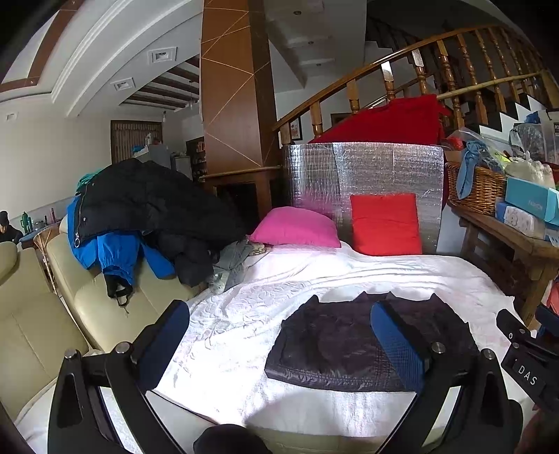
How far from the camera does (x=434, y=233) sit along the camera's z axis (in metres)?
1.102

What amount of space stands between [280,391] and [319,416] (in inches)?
4.13

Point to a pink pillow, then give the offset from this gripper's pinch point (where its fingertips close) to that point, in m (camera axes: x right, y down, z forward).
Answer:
(297, 227), offset (0.082, -0.085, 0.784)

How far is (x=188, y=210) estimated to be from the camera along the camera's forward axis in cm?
72.5

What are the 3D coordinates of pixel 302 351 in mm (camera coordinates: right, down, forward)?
(53, 244, 420)

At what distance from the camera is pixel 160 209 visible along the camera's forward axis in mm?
620

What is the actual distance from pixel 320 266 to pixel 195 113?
17.826ft

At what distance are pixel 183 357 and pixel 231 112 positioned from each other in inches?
47.43

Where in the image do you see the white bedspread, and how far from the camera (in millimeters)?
[245,300], 733 millimeters

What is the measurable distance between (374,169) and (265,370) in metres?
1.168

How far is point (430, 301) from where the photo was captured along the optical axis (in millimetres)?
506

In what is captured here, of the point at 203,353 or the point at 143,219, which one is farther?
the point at 143,219

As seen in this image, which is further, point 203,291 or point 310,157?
point 310,157

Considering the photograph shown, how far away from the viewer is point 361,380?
0.328 metres

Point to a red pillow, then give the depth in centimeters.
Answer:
[386, 224], 106.4 centimeters

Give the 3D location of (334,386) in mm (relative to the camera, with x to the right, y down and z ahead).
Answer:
(114, 295, 347)

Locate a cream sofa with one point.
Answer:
(42, 314)

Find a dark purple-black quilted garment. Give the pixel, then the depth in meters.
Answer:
(342, 346), 0.415 meters

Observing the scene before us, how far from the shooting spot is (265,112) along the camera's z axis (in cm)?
112.7

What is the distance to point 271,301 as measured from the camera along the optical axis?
71.7cm

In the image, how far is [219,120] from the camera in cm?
109.8

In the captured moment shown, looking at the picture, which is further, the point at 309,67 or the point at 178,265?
the point at 309,67
